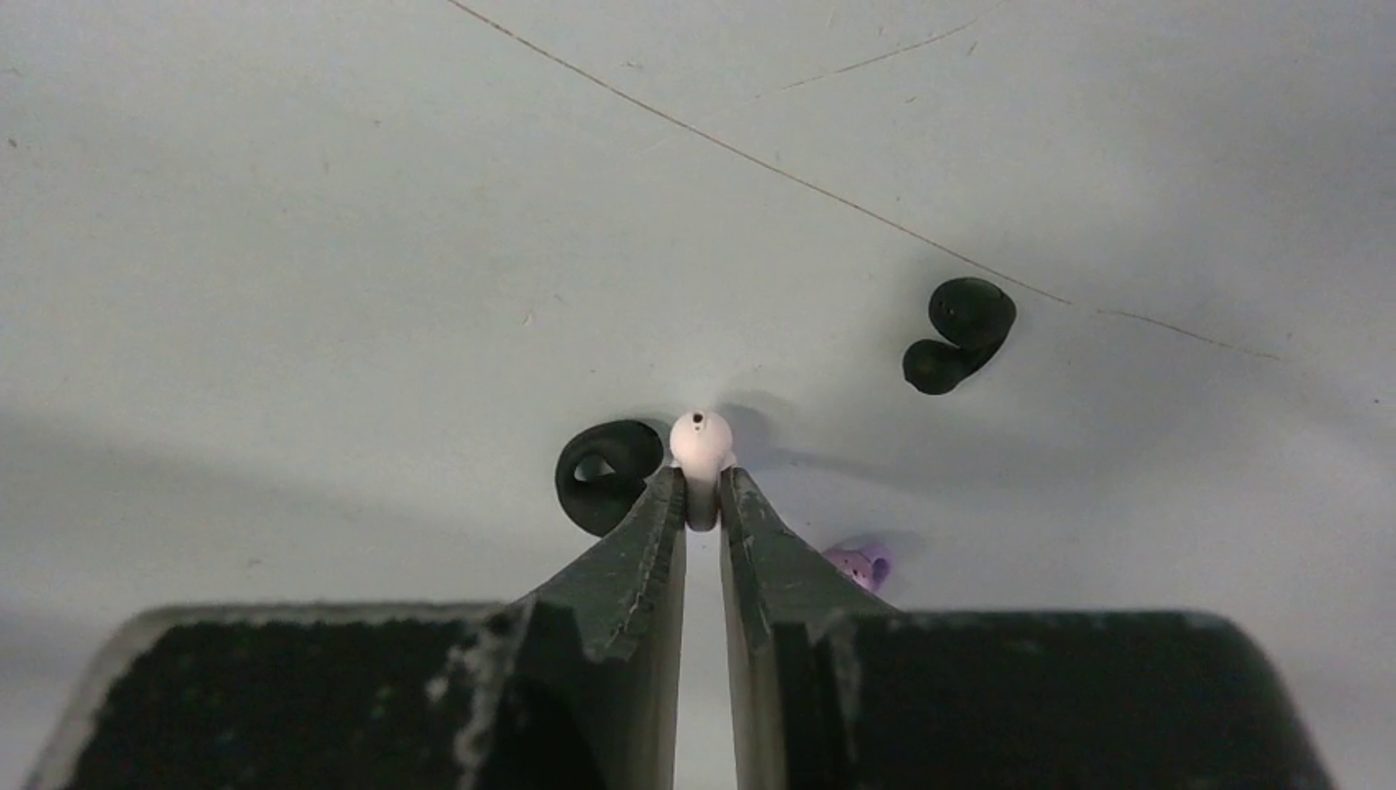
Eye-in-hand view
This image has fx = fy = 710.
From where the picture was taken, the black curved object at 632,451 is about 14.9 cm away.
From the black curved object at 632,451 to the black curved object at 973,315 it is 7.6 cm.
